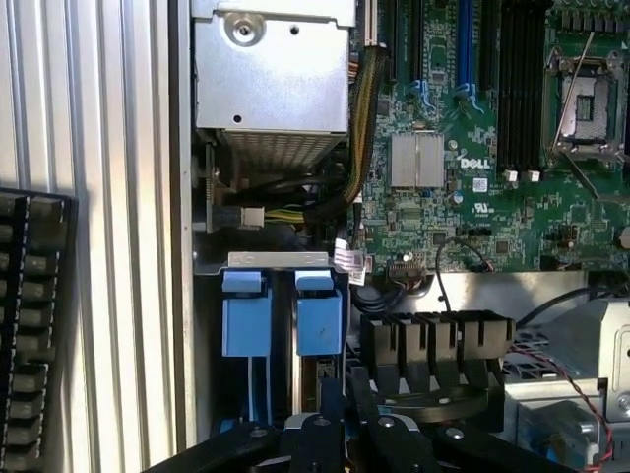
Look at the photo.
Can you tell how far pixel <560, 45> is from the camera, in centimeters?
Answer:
approximately 32.2 centimeters
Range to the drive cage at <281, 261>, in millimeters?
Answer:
approximately 171 millimeters
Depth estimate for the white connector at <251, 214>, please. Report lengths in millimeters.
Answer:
approximately 215 millimeters
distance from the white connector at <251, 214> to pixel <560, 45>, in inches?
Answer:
approximately 12.0 inches
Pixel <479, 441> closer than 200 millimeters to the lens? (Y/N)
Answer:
Y
